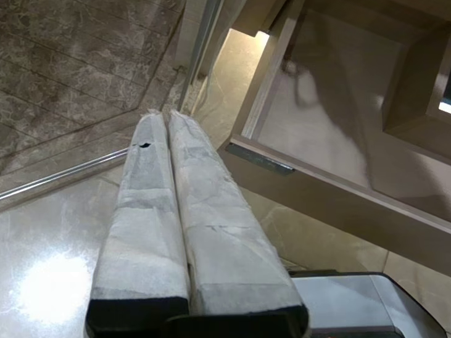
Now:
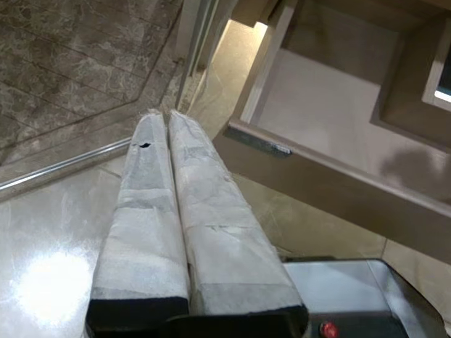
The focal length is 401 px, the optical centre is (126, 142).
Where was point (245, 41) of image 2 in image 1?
[247, 49]
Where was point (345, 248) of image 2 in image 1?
[347, 257]
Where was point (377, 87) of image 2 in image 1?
[380, 98]
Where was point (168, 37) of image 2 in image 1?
[168, 45]
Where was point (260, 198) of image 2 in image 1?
[260, 209]
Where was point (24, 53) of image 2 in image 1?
[23, 60]
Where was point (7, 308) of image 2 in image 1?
[6, 318]
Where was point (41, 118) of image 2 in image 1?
[40, 126]
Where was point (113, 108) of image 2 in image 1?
[113, 117]
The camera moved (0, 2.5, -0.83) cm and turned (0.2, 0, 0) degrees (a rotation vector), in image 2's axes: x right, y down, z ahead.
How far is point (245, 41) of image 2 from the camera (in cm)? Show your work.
In image 1: (247, 49)
Lens distortion: small
Without the rotation = (247, 49) rotated by (-0.2, 0, 0) degrees = (247, 50)
Shift in y = 50 - 41 = 9 px, too small to triangulate
Depth: about 104.4 cm
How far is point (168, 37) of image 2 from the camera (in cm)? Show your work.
In image 1: (168, 45)
Lens distortion: small
Without the rotation = (168, 45) rotated by (-0.2, 0, 0) degrees = (168, 46)
Shift in y = 46 - 37 = 9 px, too small to triangulate
Depth: about 103.0 cm
